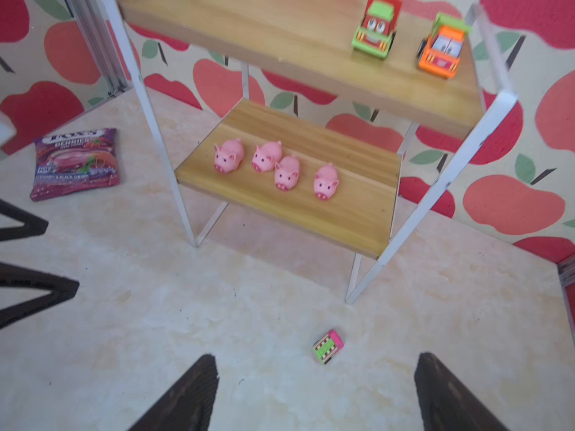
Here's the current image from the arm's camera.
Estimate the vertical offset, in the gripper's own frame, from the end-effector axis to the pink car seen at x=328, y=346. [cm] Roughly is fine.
down 23
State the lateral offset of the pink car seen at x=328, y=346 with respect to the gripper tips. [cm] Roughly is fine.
right 2
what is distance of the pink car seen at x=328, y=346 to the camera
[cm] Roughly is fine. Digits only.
37
